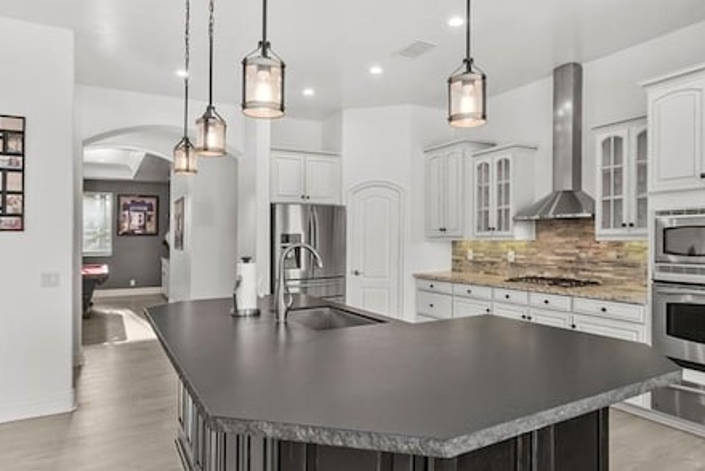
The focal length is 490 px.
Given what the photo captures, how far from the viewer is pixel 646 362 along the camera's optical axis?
163cm

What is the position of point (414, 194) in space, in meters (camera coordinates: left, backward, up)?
(-0.76, -5.91, 0.50)

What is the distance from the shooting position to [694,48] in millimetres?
3641

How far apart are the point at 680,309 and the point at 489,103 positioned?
10.9 ft

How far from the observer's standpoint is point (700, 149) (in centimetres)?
312

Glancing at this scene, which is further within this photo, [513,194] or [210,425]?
[513,194]

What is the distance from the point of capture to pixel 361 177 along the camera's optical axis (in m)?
6.08

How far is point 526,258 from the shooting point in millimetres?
5103

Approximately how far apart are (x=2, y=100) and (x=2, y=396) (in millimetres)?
2190

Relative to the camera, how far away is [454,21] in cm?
368

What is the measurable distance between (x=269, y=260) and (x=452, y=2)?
344 centimetres

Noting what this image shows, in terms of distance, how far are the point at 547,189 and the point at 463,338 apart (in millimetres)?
3349

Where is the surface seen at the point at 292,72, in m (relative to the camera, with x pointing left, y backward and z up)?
(0.59, -4.88, 1.61)

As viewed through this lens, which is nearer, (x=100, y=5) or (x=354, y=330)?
(x=354, y=330)

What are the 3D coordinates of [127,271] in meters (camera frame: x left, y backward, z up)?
(5.11, -11.39, -0.82)

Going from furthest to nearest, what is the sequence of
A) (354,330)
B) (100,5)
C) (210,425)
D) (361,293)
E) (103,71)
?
(361,293) → (103,71) → (100,5) → (354,330) → (210,425)

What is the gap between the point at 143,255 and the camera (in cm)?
1153

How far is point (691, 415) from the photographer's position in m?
3.18

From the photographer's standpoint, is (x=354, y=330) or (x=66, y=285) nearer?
(x=354, y=330)

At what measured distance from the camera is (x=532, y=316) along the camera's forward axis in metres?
4.24

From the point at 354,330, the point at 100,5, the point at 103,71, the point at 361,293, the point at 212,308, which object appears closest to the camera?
the point at 354,330

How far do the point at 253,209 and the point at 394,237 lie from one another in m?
1.71

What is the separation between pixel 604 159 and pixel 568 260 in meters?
1.07
